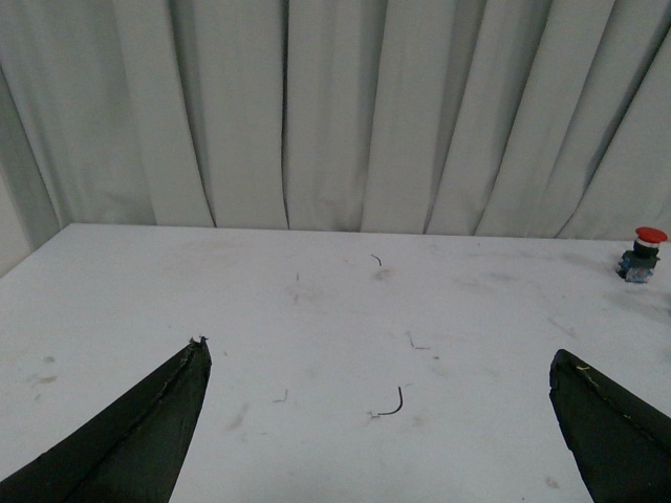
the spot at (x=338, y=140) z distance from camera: 601 mm
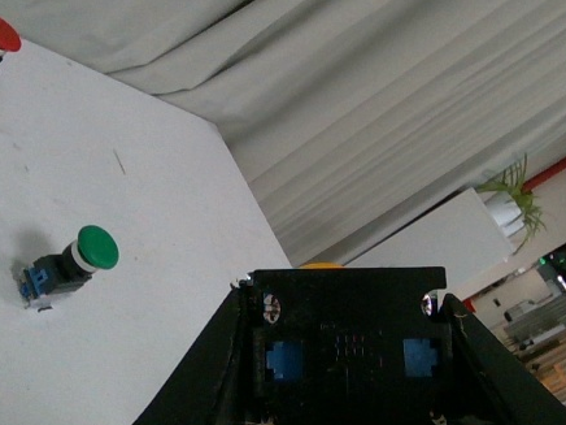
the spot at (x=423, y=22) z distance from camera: 911 mm
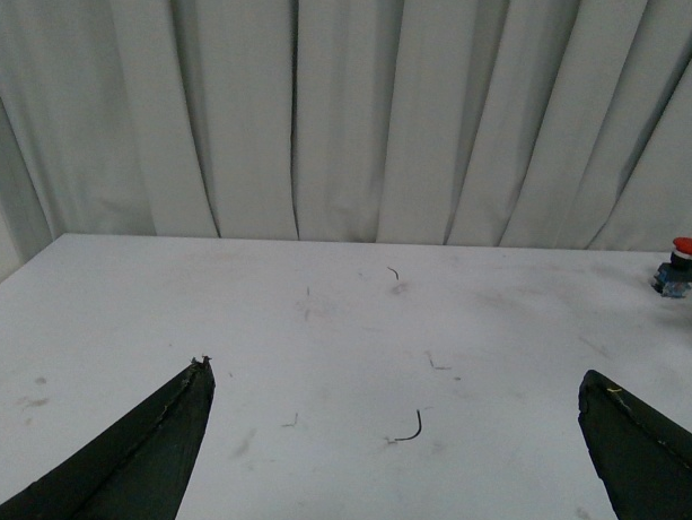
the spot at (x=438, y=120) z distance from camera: 573 mm
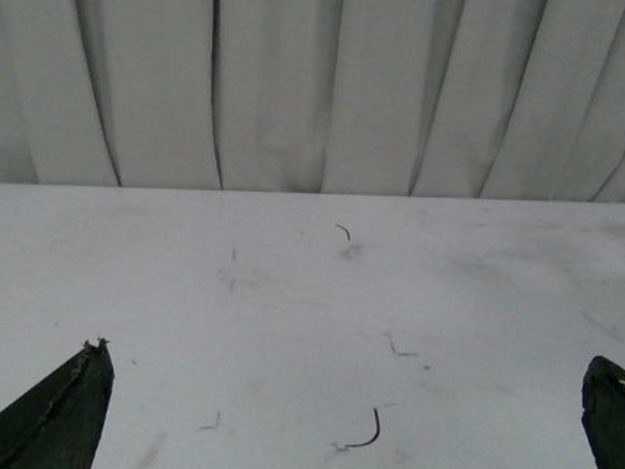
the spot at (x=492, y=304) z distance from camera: 542 mm
